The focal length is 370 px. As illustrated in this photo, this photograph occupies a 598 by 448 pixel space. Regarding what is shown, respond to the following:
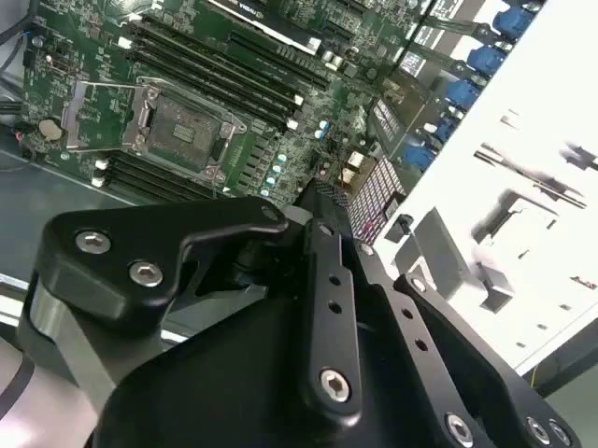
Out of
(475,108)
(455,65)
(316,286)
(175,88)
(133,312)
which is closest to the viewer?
(133,312)

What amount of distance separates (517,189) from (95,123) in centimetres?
41.8

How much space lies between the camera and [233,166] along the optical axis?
1.184 ft

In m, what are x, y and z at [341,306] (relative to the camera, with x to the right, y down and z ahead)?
(0.010, 0.020, 0.087)

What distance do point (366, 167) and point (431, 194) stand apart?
0.431 ft

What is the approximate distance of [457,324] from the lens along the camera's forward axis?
0.355ft

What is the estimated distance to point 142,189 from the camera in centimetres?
37.5

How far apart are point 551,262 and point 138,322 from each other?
0.489m

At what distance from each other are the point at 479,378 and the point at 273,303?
0.058 metres

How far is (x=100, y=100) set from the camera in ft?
1.087

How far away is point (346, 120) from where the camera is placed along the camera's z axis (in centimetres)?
33.4

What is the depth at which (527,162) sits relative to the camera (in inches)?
14.20

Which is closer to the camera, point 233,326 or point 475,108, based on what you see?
point 233,326

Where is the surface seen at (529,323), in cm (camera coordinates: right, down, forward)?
(30.5, 13.5, 48.2)

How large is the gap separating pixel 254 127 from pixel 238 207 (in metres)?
0.246

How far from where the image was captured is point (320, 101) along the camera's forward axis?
0.326 meters

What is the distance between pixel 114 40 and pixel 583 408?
220.0 centimetres

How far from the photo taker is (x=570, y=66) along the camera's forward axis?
1.043ft

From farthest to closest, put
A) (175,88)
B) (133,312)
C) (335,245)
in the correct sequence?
1. (175,88)
2. (335,245)
3. (133,312)

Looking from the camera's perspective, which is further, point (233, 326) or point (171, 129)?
point (171, 129)

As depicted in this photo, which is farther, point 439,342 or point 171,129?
point 171,129

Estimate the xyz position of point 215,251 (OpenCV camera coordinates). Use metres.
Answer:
(-0.022, 0.008, 0.099)

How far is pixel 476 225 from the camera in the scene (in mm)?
399
